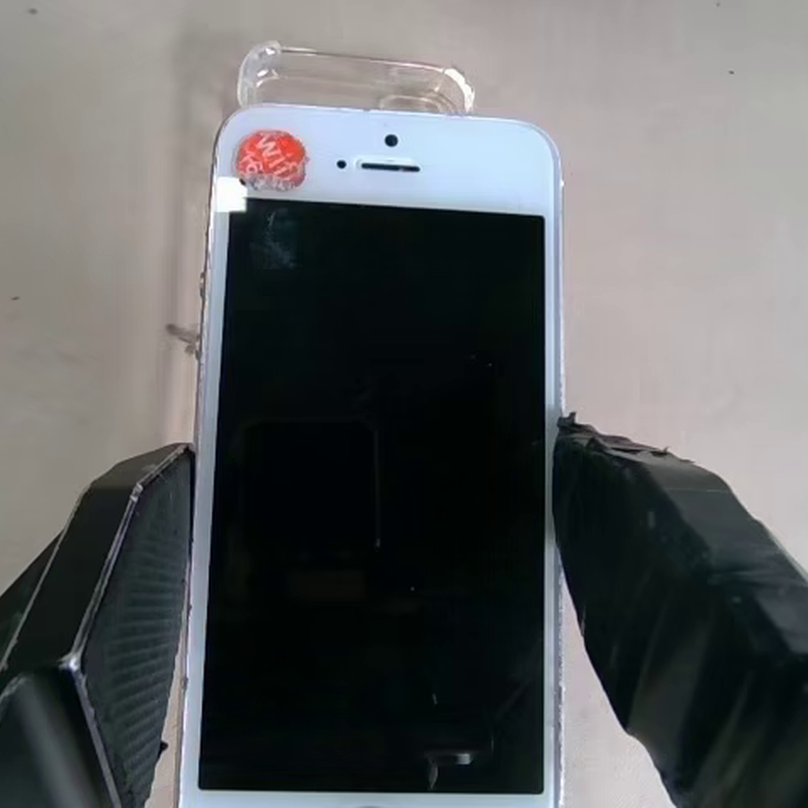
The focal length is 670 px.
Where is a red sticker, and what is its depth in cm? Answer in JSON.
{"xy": [270, 160], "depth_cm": 10.7}
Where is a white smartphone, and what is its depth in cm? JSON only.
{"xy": [371, 652], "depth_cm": 9.4}
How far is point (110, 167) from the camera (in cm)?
14.7
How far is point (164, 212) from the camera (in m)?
0.146
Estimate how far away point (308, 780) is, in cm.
9.1
